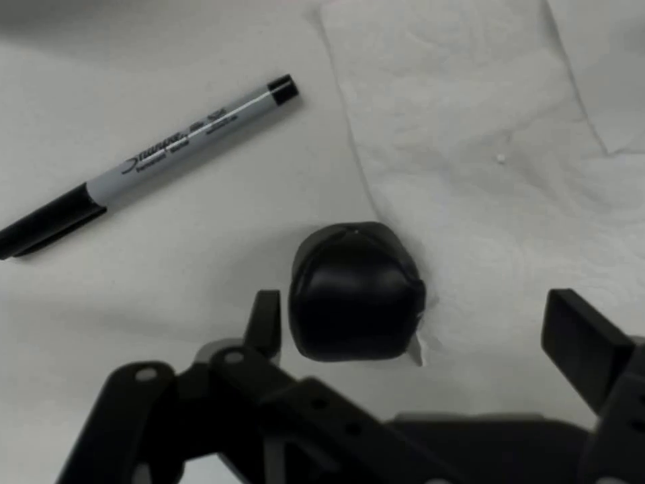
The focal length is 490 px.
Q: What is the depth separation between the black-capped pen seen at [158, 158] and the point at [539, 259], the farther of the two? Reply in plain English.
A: Around 3.6 cm deeper.
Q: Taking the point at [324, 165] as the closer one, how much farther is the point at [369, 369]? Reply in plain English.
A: Around 4.6 cm deeper.
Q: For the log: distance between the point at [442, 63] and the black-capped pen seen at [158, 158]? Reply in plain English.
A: Close to 11.5 cm.
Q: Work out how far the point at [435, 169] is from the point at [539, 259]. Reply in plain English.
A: Around 6.9 cm.
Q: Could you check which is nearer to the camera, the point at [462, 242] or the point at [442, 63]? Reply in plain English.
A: The point at [442, 63] is closer to the camera.
